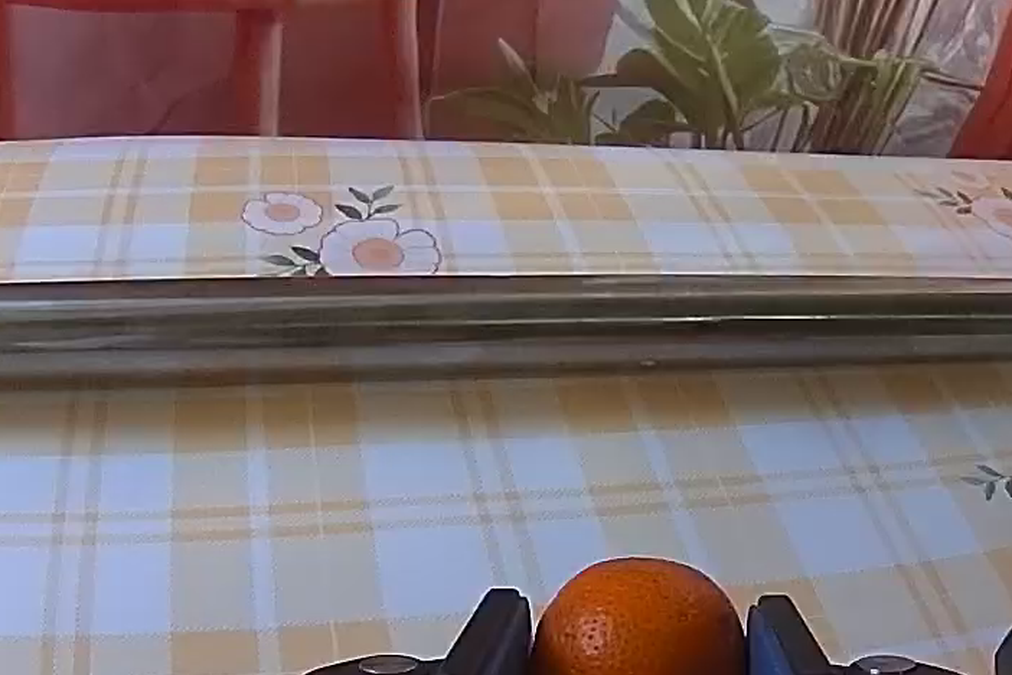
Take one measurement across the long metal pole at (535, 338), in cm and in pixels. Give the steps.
True span ≈ 2.7 cm
Edges: (534, 277), (536, 373)
Apparent span = √((536 − 534)² + (373 − 277)²) = 96 px
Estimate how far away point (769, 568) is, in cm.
26.7
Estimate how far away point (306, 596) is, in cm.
23.2
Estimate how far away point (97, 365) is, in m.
0.255
